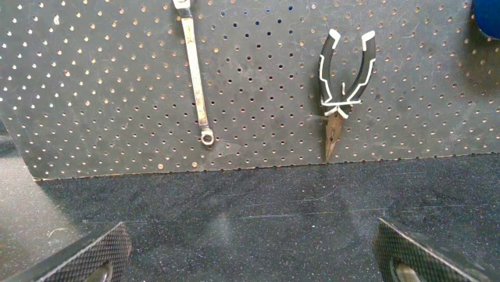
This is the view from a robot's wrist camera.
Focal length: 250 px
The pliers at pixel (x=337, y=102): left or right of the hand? Right.
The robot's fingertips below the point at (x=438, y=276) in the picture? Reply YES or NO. NO.
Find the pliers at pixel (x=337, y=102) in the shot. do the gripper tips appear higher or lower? Lower.
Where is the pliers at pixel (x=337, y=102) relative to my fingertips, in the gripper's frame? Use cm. 11 centimeters to the right, then 3 centimeters down, then 25 centimeters forward.
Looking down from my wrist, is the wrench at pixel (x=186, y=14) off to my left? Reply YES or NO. YES.
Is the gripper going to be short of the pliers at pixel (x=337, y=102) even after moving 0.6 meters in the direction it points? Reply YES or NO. NO.
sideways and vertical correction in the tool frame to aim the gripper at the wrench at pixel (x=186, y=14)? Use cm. 8 centimeters to the left, then 8 centimeters up.
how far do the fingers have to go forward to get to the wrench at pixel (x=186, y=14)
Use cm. ~25 centimeters.
